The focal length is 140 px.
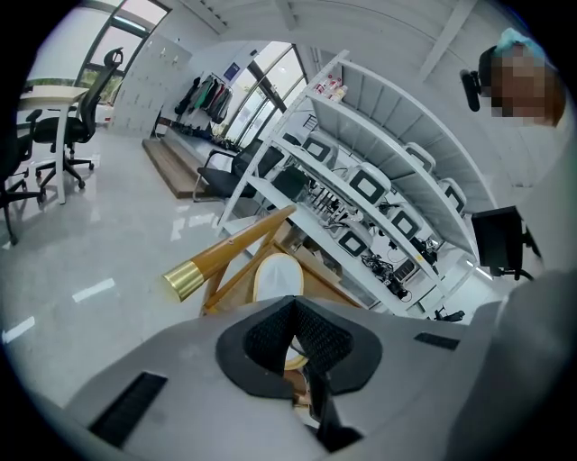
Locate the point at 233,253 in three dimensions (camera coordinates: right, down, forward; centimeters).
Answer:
(-7.4, 3.0, 16.1)

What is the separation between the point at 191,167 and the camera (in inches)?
57.00

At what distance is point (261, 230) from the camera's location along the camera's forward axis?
23.5cm

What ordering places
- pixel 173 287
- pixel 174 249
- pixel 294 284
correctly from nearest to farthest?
pixel 173 287 < pixel 294 284 < pixel 174 249

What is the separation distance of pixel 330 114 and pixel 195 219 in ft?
4.995

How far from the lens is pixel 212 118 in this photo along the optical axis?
2.467 metres

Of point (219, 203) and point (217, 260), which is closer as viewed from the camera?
point (217, 260)

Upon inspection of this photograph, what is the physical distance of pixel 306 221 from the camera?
107.9 centimetres

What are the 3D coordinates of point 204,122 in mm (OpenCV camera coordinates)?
(-2218, -2696, 2539)

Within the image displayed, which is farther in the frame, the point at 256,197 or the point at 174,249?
the point at 256,197

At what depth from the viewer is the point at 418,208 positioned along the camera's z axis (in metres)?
1.109

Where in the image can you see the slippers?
[278,275]

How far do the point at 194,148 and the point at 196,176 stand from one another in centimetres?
122.2

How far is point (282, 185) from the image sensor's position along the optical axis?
119.0cm

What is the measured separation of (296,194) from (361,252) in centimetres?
76.2

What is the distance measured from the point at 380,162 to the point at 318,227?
824 mm

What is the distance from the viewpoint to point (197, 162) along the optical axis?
65.51 inches

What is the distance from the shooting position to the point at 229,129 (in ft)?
11.884
